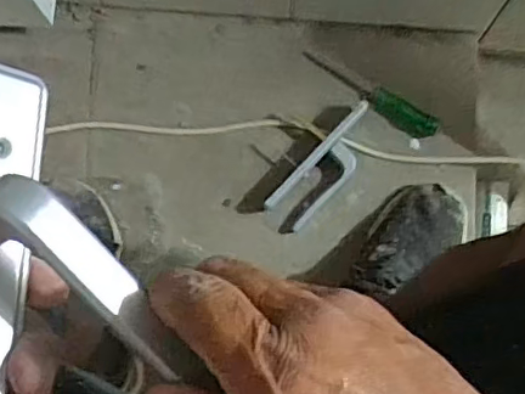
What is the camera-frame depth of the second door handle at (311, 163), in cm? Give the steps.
Opposite edges: (368, 102), (265, 210)
Real span across the line of sight ~ 18.4 cm
Apparent span = sqrt((368 - 265)**2 + (210 - 102)**2) = 149 px
Focal length ~ 700 px
Distance from the camera = focal length * real span / apparent span = 700 * 18.4 / 149 = 86.4 cm
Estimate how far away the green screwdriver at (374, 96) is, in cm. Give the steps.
Opposite edges: (302, 52), (439, 131)
Real span across the line of sight ~ 19.3 cm
Apparent span = sqrt((439 - 302)**2 + (131 - 52)**2) = 158 px
Distance from the camera = focal length * real span / apparent span = 700 * 19.3 / 158 = 85.5 cm
